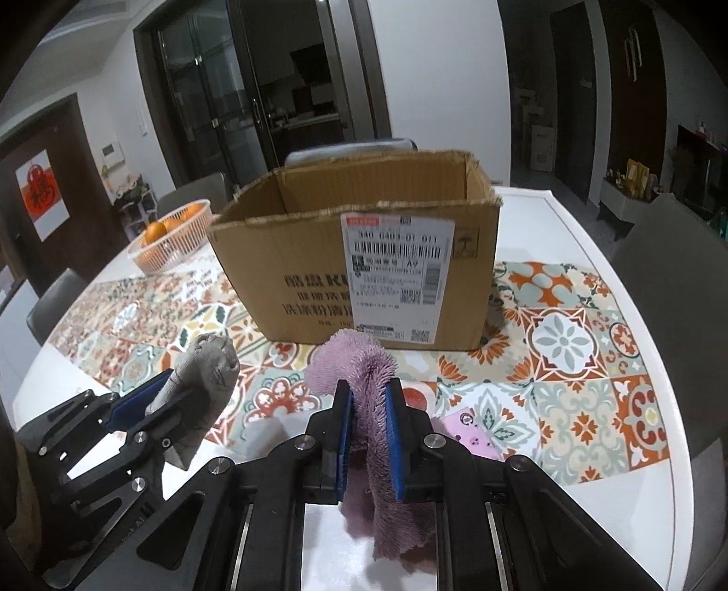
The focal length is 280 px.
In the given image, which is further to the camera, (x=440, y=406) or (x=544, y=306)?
(x=544, y=306)

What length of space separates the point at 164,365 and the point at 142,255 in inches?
13.58

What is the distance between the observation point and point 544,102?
222.5 centimetres

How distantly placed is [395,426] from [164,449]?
108 mm

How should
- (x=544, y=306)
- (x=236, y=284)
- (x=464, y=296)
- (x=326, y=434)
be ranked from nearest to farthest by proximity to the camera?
1. (x=326, y=434)
2. (x=464, y=296)
3. (x=236, y=284)
4. (x=544, y=306)

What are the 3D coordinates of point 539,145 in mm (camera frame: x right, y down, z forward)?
(1994, -1761, 2473)

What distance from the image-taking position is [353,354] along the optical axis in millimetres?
128

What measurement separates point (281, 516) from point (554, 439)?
221 mm

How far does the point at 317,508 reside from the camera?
164mm

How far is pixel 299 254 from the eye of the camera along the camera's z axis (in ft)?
0.680

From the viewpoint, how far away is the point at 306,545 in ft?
0.463

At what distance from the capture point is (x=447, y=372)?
0.239 meters

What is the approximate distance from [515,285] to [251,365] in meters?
0.317

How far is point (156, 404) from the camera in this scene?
0.353 feet

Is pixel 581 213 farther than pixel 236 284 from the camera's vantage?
Yes

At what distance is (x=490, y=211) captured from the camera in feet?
0.510

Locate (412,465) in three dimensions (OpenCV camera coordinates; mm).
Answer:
(13, 47, 67)

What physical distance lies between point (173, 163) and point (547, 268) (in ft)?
7.185

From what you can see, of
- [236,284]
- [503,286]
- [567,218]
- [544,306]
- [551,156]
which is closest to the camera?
[236,284]

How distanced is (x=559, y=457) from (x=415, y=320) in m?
0.170

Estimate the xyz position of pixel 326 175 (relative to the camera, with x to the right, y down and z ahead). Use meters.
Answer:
(-0.043, -0.138, 0.303)

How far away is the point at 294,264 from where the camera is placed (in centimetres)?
21.4

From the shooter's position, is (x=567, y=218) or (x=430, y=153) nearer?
(x=430, y=153)
